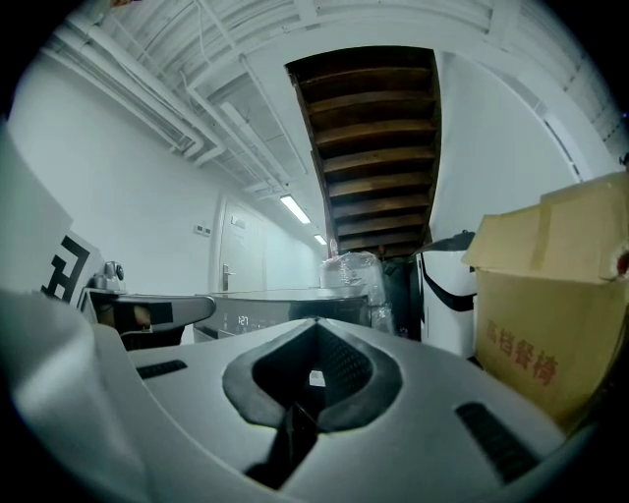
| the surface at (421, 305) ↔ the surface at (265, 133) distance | 2.35 m |
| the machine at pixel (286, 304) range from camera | 0.29 m |
